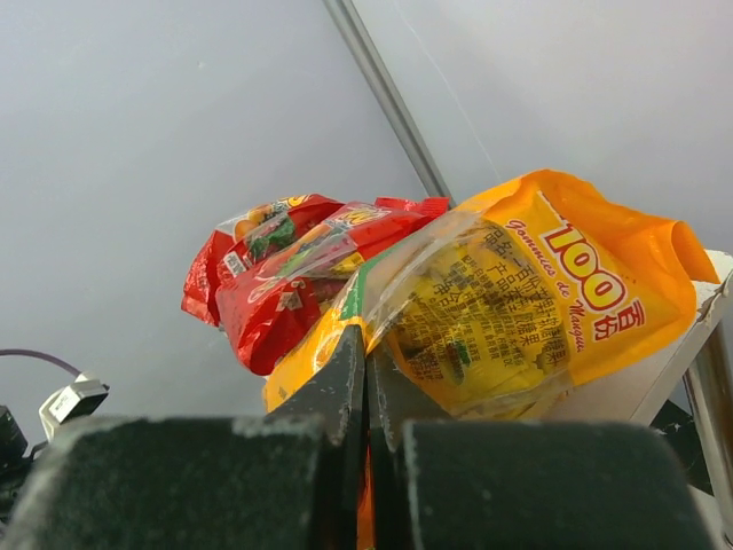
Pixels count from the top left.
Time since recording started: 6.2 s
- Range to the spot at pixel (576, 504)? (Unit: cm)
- 3.0 cm
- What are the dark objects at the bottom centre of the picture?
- They are the dark jaws of a gripper.
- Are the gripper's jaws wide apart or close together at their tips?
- The jaws are close together at their tips.
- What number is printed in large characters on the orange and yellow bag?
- The number 100 is printed on it in large characters.
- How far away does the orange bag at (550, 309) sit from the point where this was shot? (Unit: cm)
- 13.5 cm
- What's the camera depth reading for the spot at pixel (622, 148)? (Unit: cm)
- 33.5 cm
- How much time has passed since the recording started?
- 6.2 seconds have passed since the recording started.
